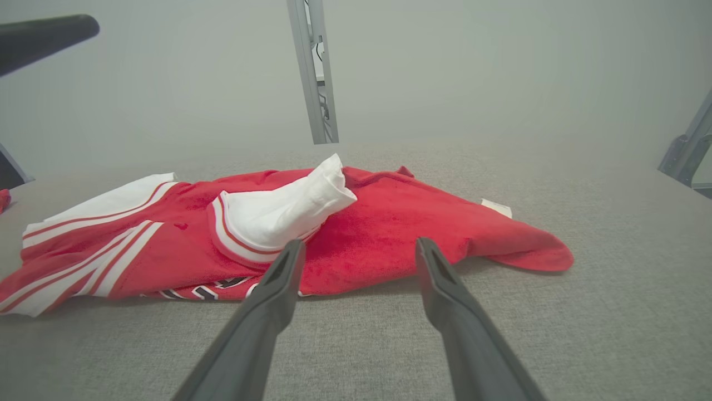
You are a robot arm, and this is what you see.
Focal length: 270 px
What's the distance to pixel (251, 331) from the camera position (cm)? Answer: 6.6 centimetres.
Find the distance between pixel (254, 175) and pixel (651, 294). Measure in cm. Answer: 33.3 centimetres.
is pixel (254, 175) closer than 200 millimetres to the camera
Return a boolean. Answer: False
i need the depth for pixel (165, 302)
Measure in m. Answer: 0.198 metres.
